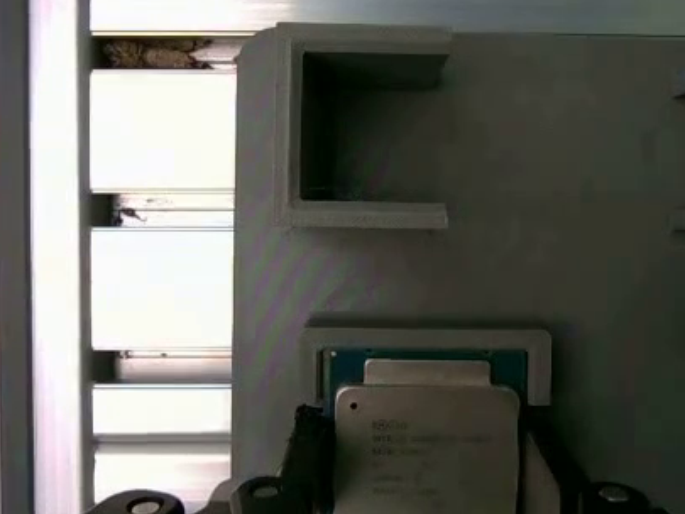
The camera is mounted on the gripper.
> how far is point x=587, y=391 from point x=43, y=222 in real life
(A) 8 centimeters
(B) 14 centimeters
(B) 14 centimeters
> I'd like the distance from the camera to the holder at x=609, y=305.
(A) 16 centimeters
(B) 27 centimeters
(A) 16 centimeters
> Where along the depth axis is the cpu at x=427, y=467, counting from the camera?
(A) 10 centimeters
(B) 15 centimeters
(B) 15 centimeters
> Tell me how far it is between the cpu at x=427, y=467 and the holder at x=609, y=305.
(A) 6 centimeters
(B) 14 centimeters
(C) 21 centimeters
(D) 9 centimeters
(A) 6 centimeters
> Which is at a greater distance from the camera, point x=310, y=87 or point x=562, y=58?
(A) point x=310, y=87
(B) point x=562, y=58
(B) point x=562, y=58
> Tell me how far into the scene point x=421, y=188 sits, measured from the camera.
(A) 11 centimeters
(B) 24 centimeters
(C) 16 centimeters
(C) 16 centimeters
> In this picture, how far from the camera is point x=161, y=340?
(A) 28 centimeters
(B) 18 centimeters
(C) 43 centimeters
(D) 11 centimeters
(B) 18 centimeters
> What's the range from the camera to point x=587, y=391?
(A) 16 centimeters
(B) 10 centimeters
(A) 16 centimeters
